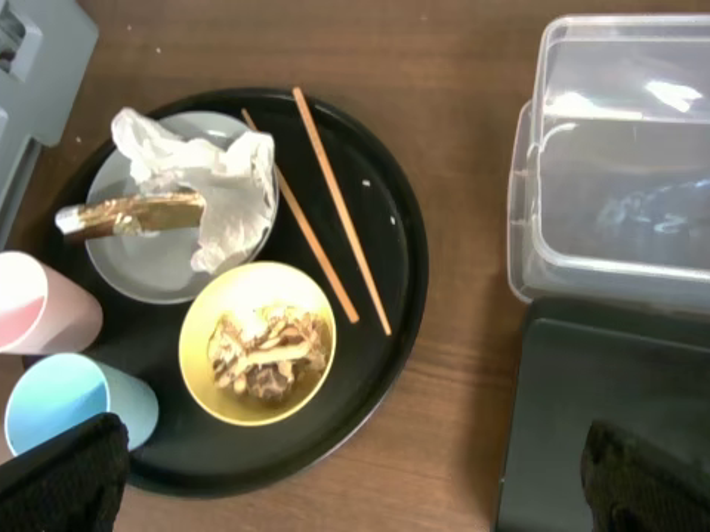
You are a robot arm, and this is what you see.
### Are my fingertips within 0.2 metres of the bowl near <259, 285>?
nope

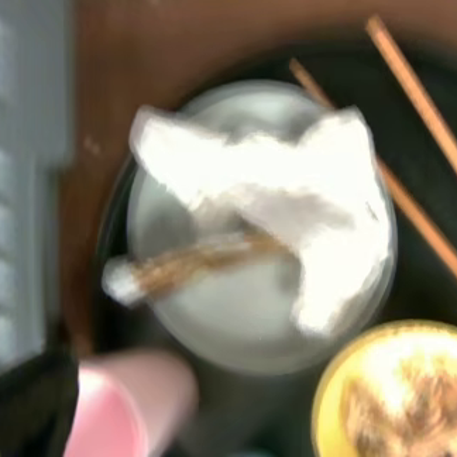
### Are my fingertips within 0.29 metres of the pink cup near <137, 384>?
yep

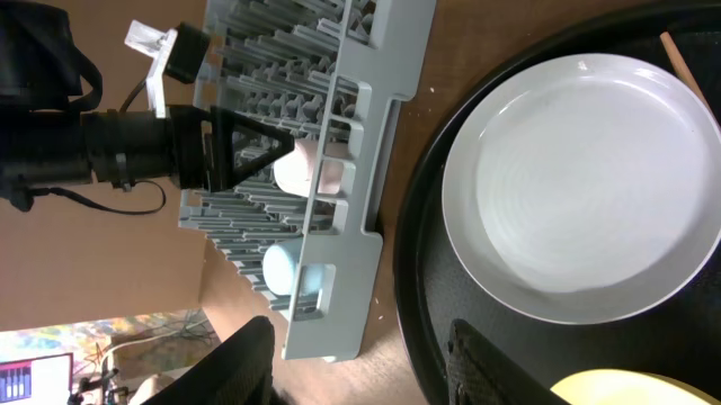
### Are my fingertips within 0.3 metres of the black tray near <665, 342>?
yep

